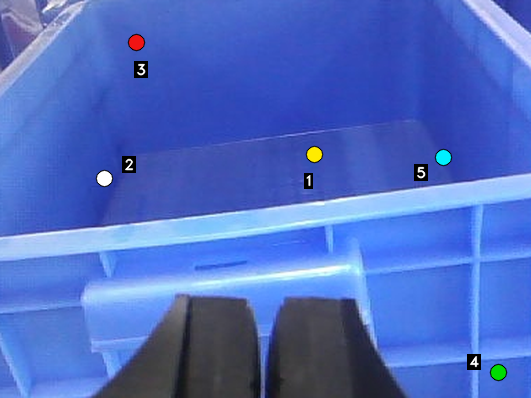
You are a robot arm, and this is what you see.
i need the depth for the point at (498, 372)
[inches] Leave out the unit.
11.1
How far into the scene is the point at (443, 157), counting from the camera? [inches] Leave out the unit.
21.8
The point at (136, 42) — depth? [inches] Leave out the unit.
24.5
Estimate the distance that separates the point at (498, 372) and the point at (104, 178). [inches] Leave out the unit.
15.7
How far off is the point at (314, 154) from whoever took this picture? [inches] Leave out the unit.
24.4
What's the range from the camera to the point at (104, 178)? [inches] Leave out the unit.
23.3
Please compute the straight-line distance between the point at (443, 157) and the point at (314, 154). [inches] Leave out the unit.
4.7
